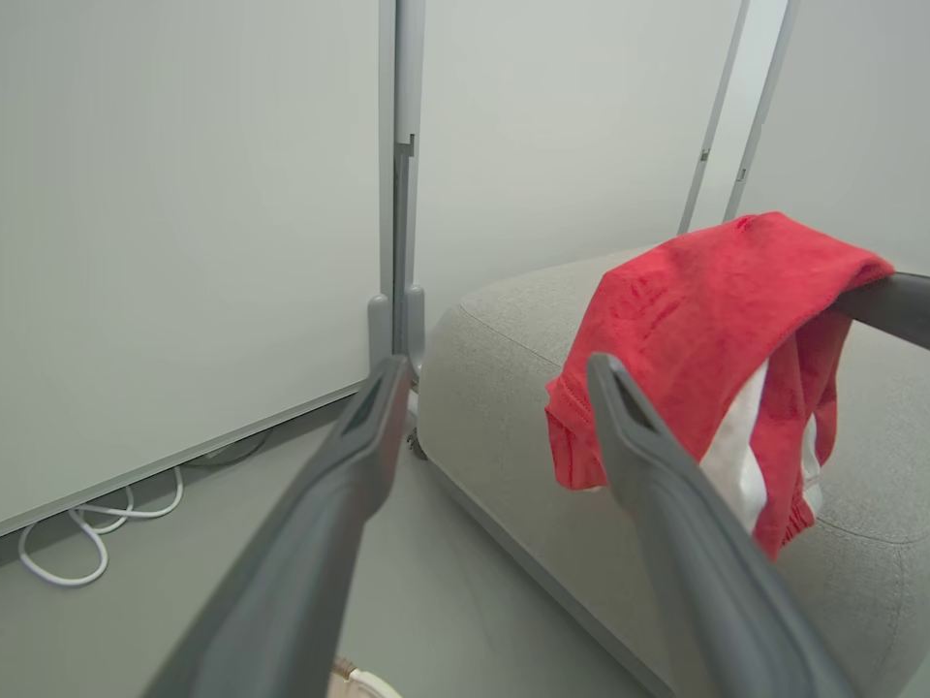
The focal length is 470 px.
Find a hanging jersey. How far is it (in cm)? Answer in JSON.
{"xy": [717, 310], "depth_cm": 17.8}
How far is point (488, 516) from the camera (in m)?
0.60
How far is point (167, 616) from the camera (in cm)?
53.4
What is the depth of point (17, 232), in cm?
44.7
